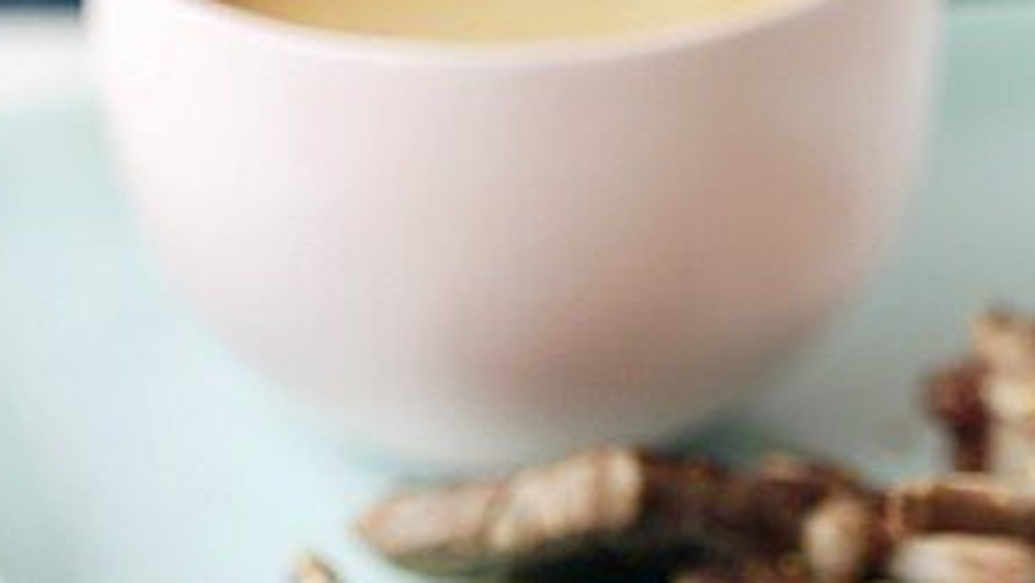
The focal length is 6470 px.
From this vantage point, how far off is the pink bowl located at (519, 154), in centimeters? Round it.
84 cm
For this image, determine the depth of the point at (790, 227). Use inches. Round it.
34 in
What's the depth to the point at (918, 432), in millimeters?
897 mm
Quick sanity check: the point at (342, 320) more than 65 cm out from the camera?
yes
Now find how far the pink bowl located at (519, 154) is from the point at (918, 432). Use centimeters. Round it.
9 cm
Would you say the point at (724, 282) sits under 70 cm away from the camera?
no
